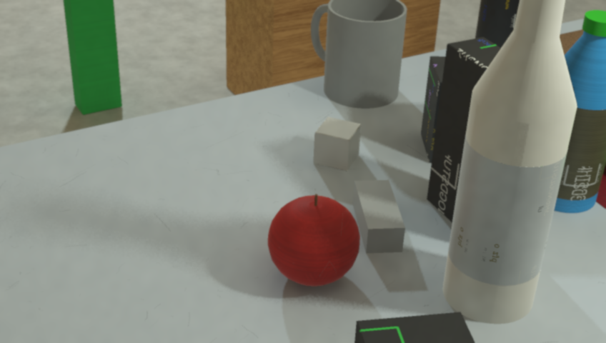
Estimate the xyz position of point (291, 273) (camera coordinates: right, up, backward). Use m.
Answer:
(-0.009, -0.083, -0.731)

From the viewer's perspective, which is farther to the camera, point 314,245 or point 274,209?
point 274,209

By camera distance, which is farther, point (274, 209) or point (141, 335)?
point (274, 209)

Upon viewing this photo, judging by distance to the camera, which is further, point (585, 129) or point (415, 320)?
point (585, 129)

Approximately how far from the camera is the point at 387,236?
0.792 m

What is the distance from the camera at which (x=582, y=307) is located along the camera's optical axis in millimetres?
747

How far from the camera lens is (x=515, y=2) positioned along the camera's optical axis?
107.6 cm

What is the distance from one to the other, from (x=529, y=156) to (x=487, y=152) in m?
0.030

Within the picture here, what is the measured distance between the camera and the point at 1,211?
836mm

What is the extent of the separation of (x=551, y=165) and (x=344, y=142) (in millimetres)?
286

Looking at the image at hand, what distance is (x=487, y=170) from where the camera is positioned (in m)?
0.660

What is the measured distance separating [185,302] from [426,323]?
0.199m

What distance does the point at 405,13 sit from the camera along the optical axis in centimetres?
100.5

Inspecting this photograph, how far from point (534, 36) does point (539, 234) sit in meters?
0.160

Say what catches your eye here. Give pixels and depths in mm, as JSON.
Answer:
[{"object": "cube", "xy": [336, 143], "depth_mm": 905}, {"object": "block", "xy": [378, 216], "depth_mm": 802}]

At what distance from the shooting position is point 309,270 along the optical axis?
0.722 m

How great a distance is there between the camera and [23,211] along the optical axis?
0.837m

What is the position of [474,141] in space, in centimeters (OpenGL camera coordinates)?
(12.7, 2.2, -66.3)
